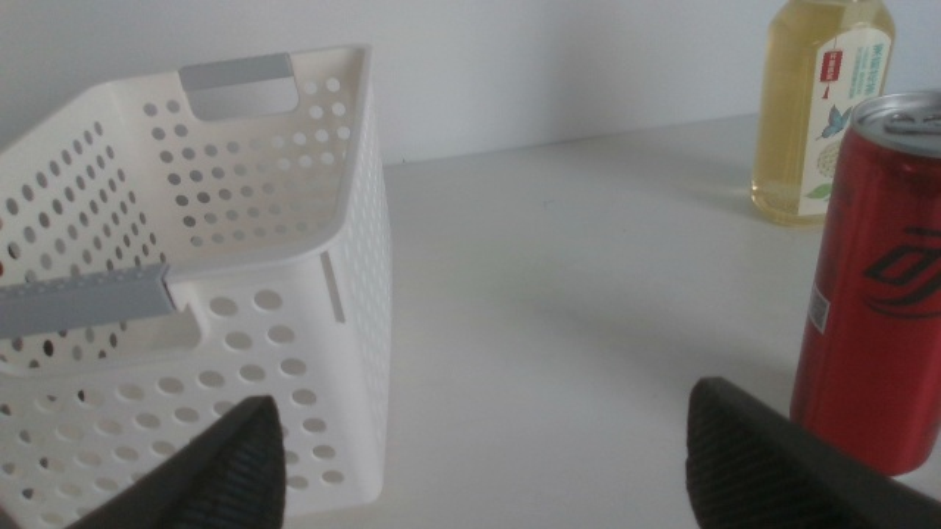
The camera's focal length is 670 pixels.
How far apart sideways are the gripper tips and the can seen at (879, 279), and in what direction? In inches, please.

5.5 inches to the right

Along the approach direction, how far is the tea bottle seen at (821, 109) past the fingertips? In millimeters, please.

316 millimeters

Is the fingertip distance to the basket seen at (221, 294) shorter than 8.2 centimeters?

No

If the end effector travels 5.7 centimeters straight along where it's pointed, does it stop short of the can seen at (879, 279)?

Yes

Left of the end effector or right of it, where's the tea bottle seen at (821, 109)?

Right

